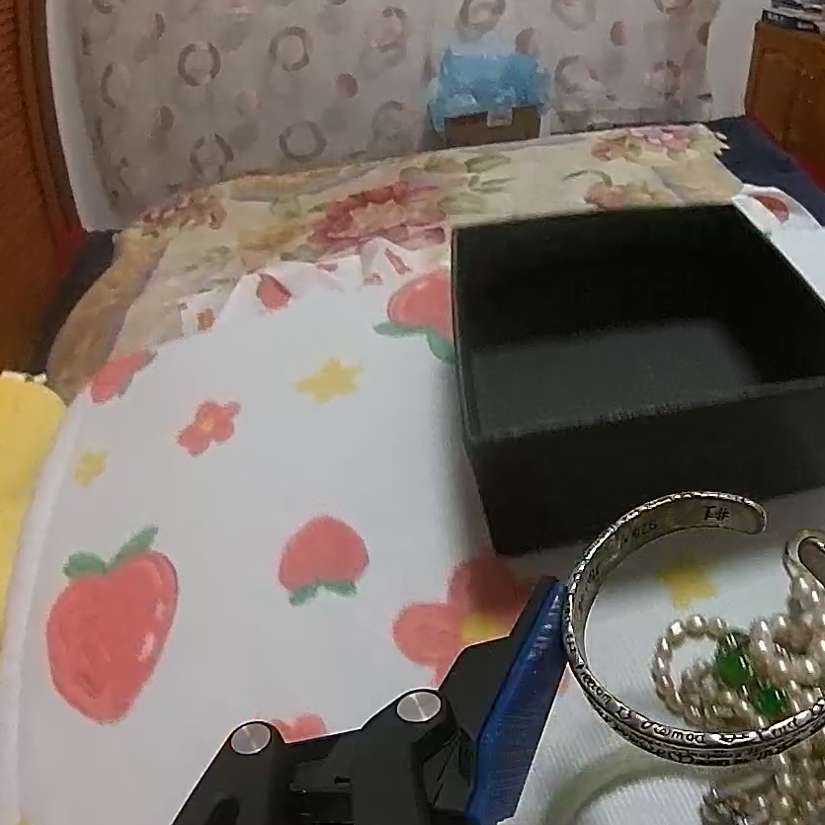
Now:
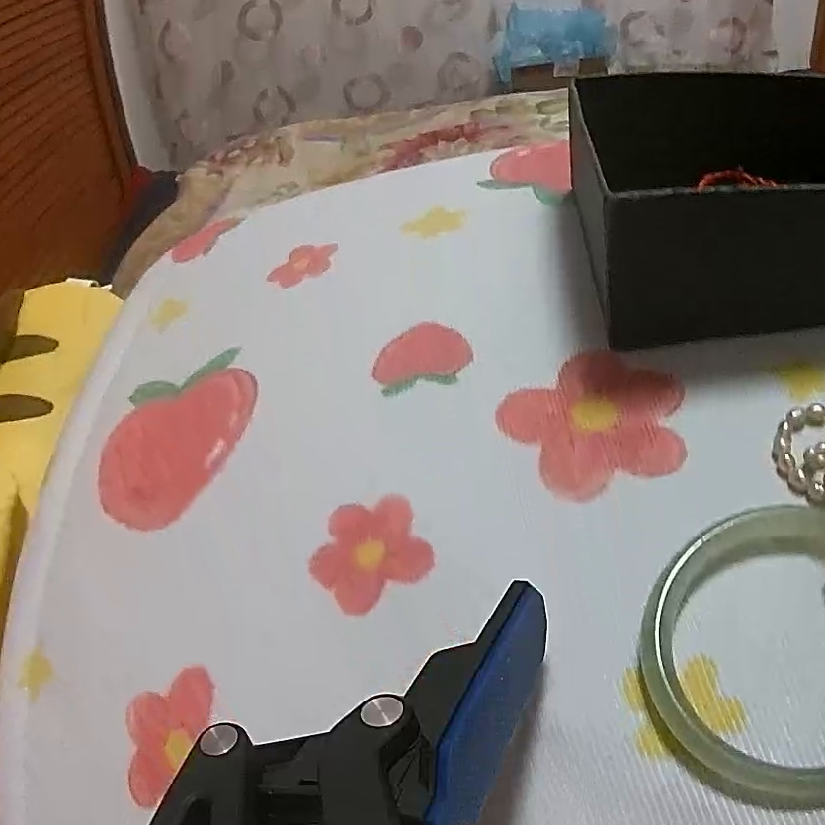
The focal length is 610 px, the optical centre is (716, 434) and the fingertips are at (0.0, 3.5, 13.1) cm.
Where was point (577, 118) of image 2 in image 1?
[455, 290]
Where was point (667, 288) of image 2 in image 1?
[548, 497]
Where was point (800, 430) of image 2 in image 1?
[680, 645]
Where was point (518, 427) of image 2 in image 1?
[413, 646]
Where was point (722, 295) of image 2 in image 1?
[601, 505]
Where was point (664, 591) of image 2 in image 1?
[551, 820]
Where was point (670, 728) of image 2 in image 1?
out of view
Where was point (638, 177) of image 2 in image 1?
[521, 359]
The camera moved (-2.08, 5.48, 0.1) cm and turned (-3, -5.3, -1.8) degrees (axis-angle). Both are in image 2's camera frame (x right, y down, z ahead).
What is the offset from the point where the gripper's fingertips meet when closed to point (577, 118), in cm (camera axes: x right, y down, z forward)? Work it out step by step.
Match in image 1: (455, 290)
Lens distortion: too large to triangulate
Depth: about 20.2 cm
Right of the camera: about -5.2 cm
Down from the camera: about -11.8 cm
Offset = (right, down, depth) - fingertips = (-5.2, -11.8, 20.2) - (0.0, 3.5, 13.1) = (-5.2, -15.3, 7.1) cm
Would closing now pinch that exact spot? no
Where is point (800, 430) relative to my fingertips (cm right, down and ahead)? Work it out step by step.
Match in image 1: (680, 645)
Lens distortion: small
With the camera's turn undone = (680, 645) rotated by (3, 5.3, 1.8) degrees = (731, 609)
Shift in y = 609 - 430 = 179 px
Pixels from centre = 609 - 434 = 175 px
Depth = (focal length * move down - pixels from centre * move ahead) / shift = (610 * 5.48 - 175 * 0.1) / 179 = (3342.8 - 17.5) / 179 = 3325.3 / 179 = 18.6 cm
Right of the camera = (x - centre x) * depth / focal length = (800 - 716) * 18.6 / 610 = 2.6 cm
Down from the camera = (y - centre y) * depth / focal length = (430 - 434) * 18.6 / 610 = -0.1 cm
Offset = (right, down, depth) - fingertips = (2.6, -0.1, 18.6) - (0.0, 3.5, 13.1) = (2.6, -3.6, 5.5) cm
Would closing now pinch that exact spot? no
